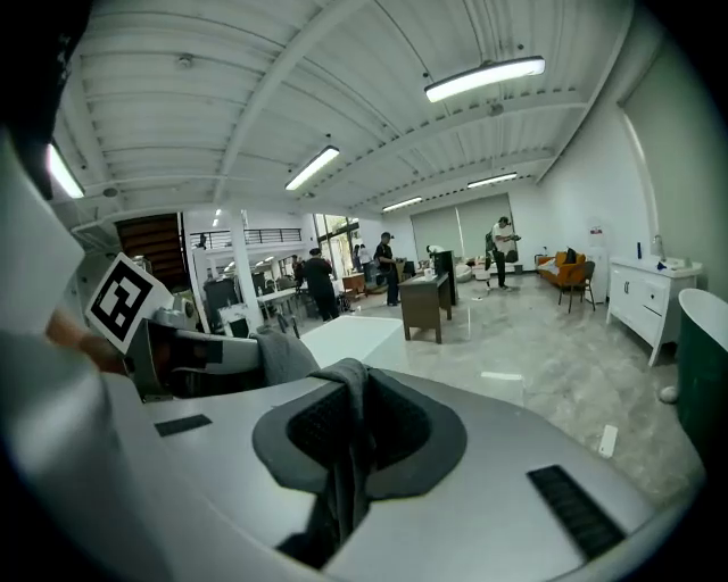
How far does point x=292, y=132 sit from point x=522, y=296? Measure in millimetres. about 4552mm
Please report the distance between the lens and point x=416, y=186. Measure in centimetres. about 391.3cm
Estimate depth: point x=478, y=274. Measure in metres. about 4.487m
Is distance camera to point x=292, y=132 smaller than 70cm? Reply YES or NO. NO
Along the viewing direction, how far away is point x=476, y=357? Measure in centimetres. about 145.4cm
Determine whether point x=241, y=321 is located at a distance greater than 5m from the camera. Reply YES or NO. NO
